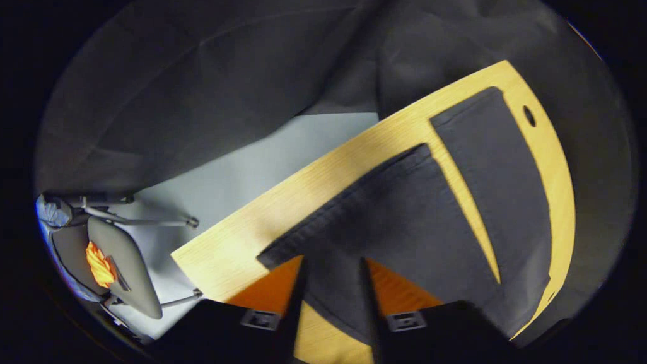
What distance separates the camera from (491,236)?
0.196 metres

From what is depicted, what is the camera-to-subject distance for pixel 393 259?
0.183 meters

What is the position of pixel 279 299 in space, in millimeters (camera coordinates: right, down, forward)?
(-23, 67, 83)

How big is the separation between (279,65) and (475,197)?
0.560 m

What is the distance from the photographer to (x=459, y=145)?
0.203 m

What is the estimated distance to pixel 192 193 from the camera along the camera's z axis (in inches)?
33.70

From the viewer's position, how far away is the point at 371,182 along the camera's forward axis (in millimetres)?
187

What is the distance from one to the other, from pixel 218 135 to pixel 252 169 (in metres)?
0.267

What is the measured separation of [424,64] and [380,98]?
0.973 ft

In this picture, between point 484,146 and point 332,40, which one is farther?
point 332,40

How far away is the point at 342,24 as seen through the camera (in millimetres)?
373

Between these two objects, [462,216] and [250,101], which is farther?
[250,101]

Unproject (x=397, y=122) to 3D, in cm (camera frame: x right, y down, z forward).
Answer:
(8.1, -7.4, 20.1)

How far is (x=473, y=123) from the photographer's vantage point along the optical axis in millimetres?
209

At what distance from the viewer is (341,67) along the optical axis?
2.077 feet

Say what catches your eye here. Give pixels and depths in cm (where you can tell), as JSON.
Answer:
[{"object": "office chair", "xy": [122, 262]}, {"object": "black cloth wall", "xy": [215, 60], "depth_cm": 32.6}, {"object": "light grey floor", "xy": [247, 168], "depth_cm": 88.6}]

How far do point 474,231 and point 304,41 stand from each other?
575 millimetres
